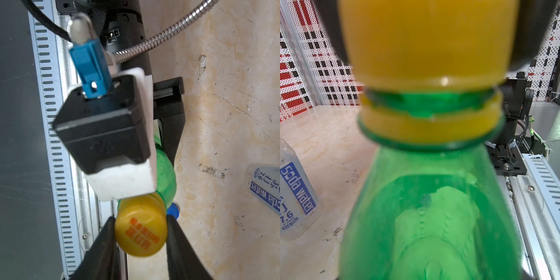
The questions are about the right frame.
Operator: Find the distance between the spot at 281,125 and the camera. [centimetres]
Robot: roughly 60.8 cm
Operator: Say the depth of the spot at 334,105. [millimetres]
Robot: roughly 815 mm
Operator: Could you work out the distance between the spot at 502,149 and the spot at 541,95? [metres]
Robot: roughly 0.431 m
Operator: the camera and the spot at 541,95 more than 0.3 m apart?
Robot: yes
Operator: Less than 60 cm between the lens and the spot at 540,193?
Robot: yes
